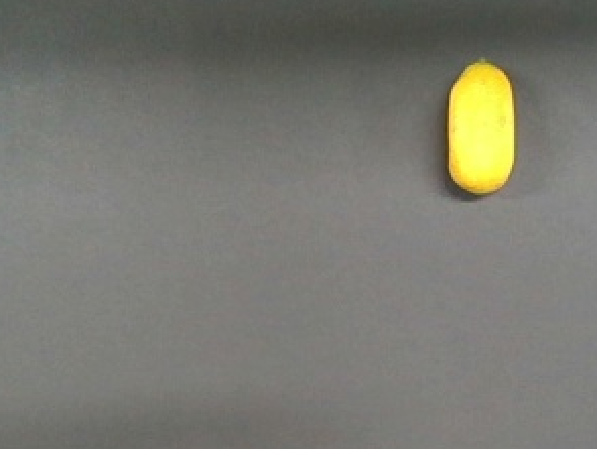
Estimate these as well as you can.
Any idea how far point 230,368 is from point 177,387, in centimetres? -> 4.2
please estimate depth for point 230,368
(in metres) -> 0.588
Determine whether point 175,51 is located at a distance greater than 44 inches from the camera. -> no
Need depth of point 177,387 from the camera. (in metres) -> 0.592
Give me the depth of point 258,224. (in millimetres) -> 581
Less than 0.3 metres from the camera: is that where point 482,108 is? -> no
